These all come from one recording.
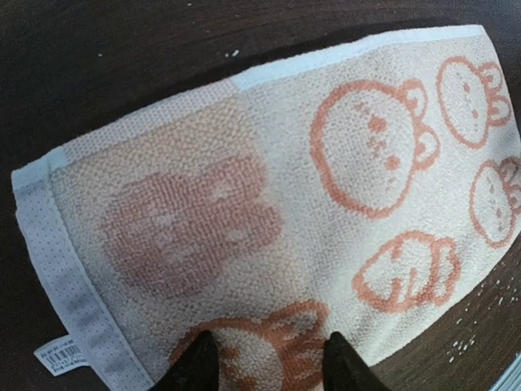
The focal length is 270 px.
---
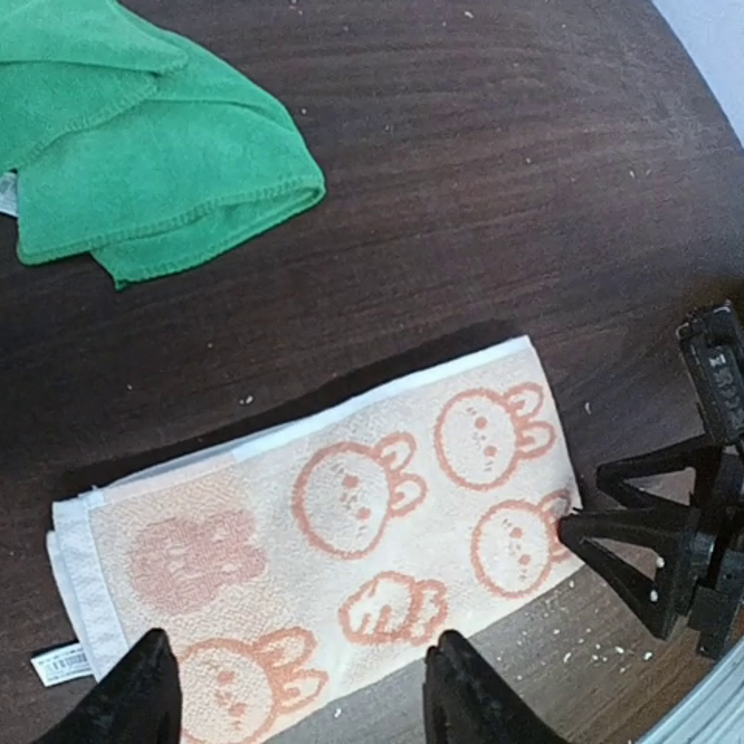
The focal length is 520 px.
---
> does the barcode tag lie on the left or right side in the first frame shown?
Left
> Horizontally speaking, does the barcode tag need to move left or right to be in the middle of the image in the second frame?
Right
